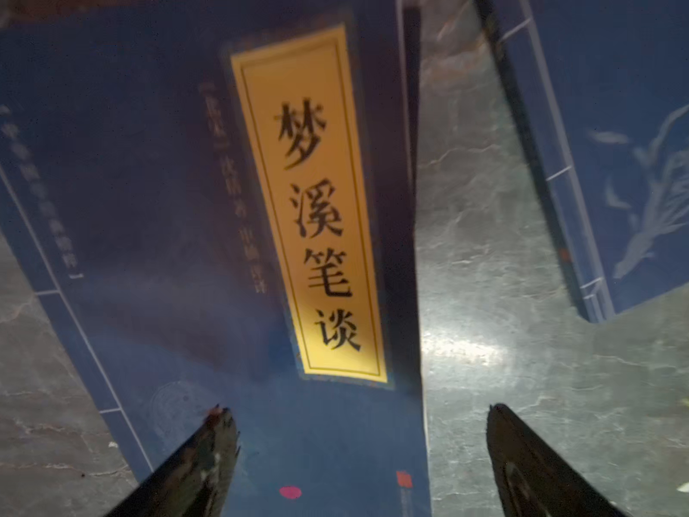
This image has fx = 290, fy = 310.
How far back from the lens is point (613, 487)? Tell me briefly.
Measured from the camera, point (613, 487) is 176 millimeters away.
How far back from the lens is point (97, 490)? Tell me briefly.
Measured from the camera, point (97, 490) is 181 millimeters away.
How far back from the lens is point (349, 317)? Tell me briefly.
Measured from the camera, point (349, 317) is 93 millimeters away.
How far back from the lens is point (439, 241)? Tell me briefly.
Measured from the camera, point (439, 241) is 126 millimeters away.
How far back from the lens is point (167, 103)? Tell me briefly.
Measured from the camera, point (167, 103) is 81 millimeters away.
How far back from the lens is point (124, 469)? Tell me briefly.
Measured from the camera, point (124, 469) is 175 millimeters away.
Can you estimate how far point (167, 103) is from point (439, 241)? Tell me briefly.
distance from point (439, 241) to point (167, 103) is roughly 105 millimeters
